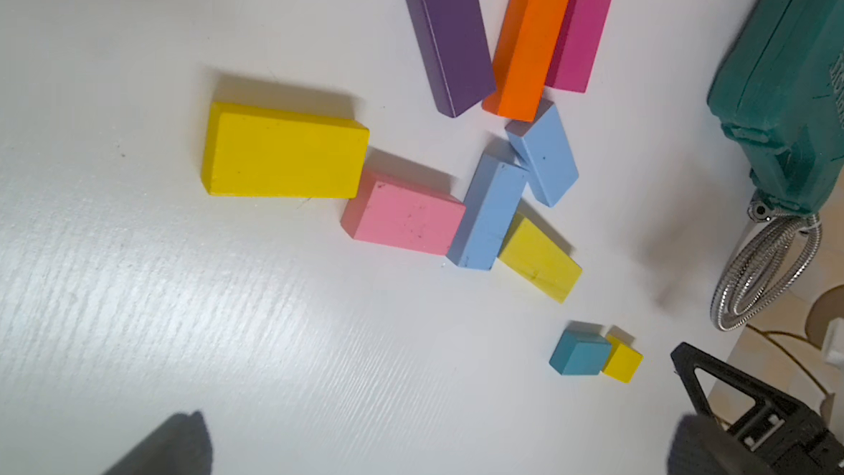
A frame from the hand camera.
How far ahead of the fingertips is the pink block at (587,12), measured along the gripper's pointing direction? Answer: 20.1 cm
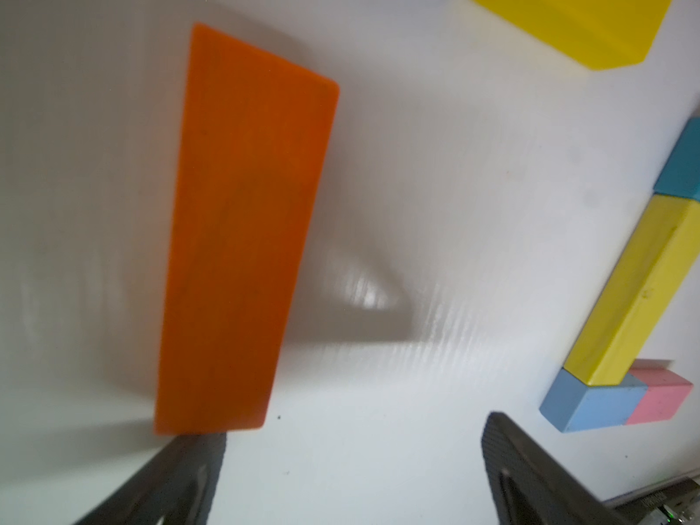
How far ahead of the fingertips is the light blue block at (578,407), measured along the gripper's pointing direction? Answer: 4.0 cm
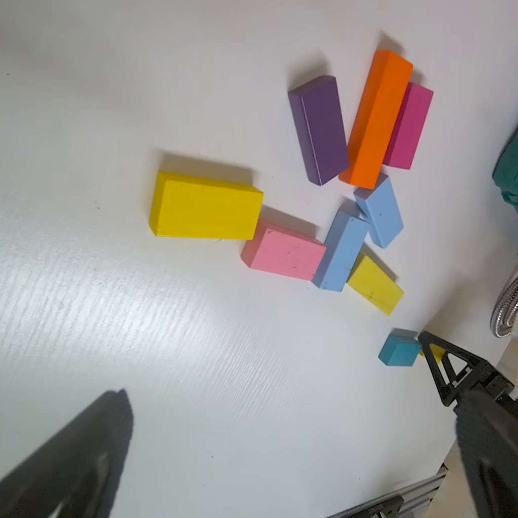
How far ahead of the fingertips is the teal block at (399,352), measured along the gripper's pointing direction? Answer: 21.5 cm
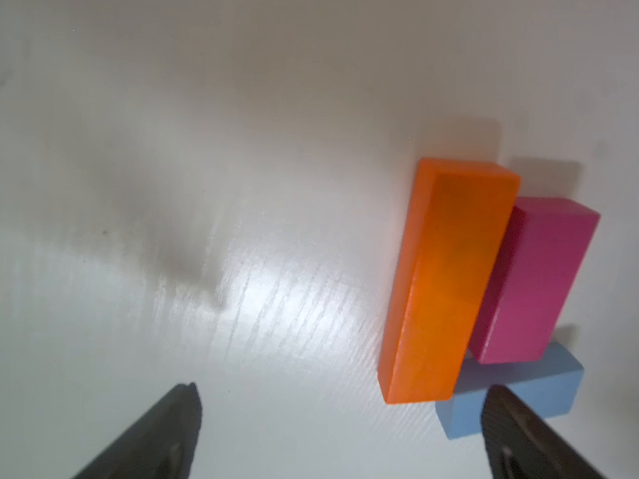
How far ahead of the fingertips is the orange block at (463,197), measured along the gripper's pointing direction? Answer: 2.9 cm
